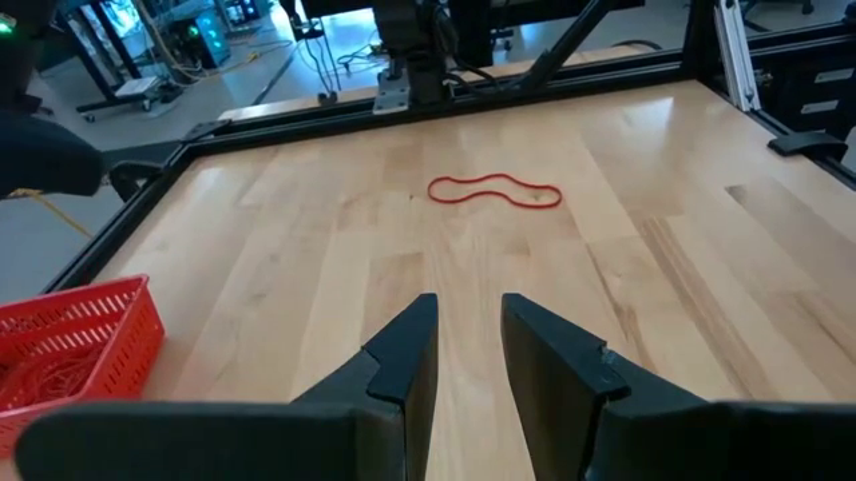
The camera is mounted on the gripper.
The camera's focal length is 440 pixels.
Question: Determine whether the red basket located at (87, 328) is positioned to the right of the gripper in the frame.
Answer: no

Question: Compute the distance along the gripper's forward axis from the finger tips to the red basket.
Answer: ~0.208m

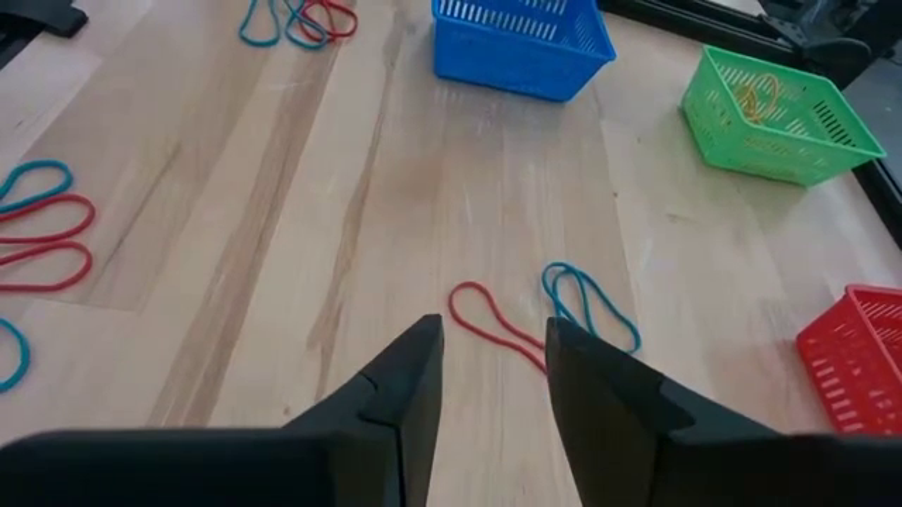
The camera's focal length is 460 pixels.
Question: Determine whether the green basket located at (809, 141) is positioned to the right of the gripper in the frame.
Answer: yes

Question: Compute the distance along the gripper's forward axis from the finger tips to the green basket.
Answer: ~0.292m

